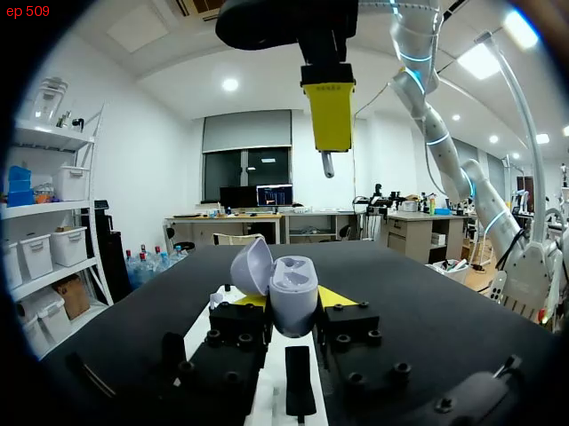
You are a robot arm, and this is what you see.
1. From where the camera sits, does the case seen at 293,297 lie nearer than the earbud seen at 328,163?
yes
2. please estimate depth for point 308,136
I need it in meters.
2.84
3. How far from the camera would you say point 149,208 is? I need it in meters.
1.90
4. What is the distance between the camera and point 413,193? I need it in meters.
2.68
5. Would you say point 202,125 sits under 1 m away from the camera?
no
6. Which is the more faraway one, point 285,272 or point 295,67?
point 295,67
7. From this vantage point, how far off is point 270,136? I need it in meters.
2.85
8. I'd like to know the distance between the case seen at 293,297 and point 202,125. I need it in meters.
3.59
